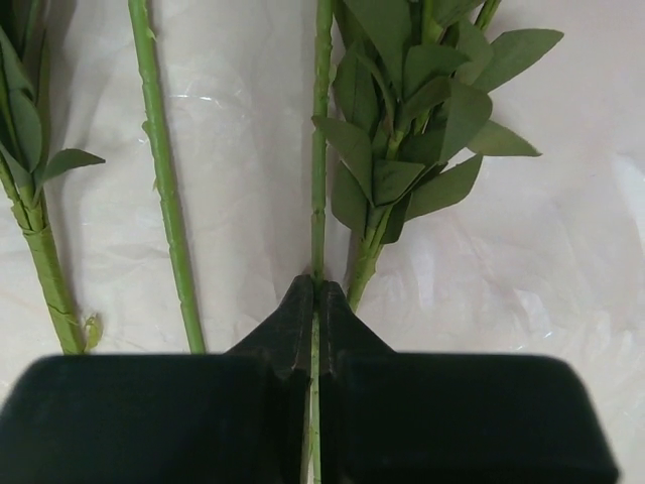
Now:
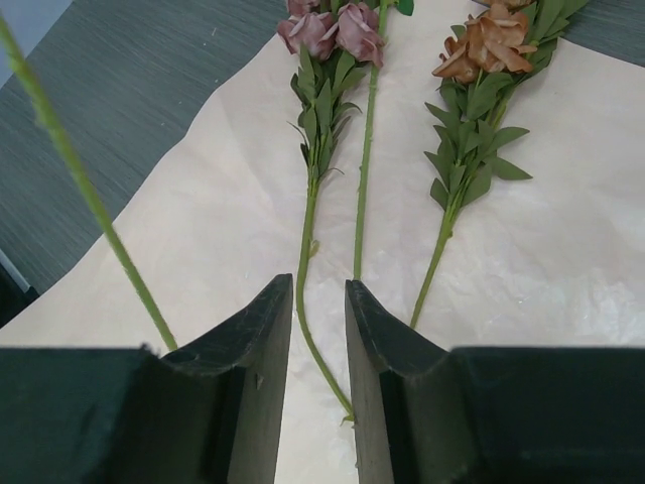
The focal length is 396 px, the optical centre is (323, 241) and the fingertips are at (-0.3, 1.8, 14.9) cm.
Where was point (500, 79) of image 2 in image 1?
out of view
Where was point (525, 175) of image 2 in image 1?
[528, 152]
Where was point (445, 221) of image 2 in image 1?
[364, 256]
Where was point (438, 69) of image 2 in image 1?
out of view
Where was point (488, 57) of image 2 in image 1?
out of view
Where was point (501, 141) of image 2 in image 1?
[504, 72]
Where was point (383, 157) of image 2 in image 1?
[200, 88]
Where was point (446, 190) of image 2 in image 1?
[367, 194]
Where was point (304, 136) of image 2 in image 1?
out of view
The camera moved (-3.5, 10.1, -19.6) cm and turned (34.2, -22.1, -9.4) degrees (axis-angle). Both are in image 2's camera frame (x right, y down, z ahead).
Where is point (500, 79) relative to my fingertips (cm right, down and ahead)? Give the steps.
Same point in image 1: out of view, so can't triangulate
Estimated depth ≈ 26.8 cm
Right of the camera ≈ 12.1 cm
Down from the camera ≈ -11.1 cm
Offset = (right, down, depth) - fingertips = (12.1, -11.1, 26.8) - (-0.3, 1.8, 14.9) = (12.4, -12.9, 11.9) cm
Between the fingers? no
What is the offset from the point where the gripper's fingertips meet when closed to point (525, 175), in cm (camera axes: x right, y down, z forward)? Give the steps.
Same point in image 1: (528, 152)
Lens distortion: small
Without the rotation = (528, 152) rotated by (-34.2, 22.1, 9.4) degrees = (820, 486)
Shift in y = 486 - 175 = 311 px
Pixels from centre = 486 - 241 = 245 px
Depth = (focal length * move down - pixels from centre * move ahead) / shift = (396 * 10.1 - 245 * (-19.6)) / 311 = (3999.6 - (-4802)) / 311 = 8801.6 / 311 = 28.3 cm
Right of the camera ≈ 14.6 cm
Down from the camera ≈ -4.7 cm
Offset = (right, down, depth) - fingertips = (14.6, -4.7, 28.3) - (-0.3, 1.8, 14.9) = (14.9, -6.5, 13.4) cm
Between the fingers? no
